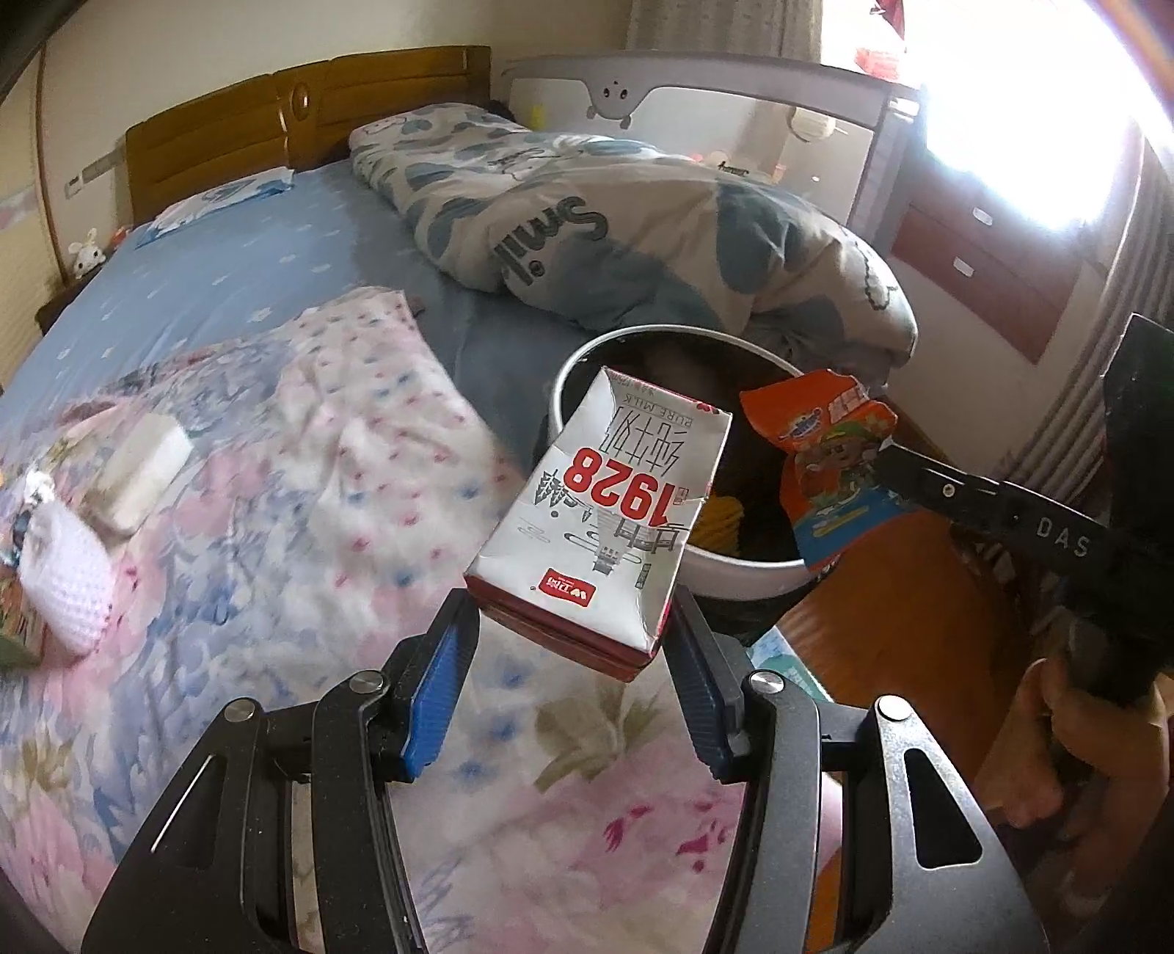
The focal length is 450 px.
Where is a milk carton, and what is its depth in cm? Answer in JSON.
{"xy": [610, 514], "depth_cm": 11.8}
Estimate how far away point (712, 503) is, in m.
0.315
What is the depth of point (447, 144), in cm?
111.5
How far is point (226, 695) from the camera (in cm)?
13.9
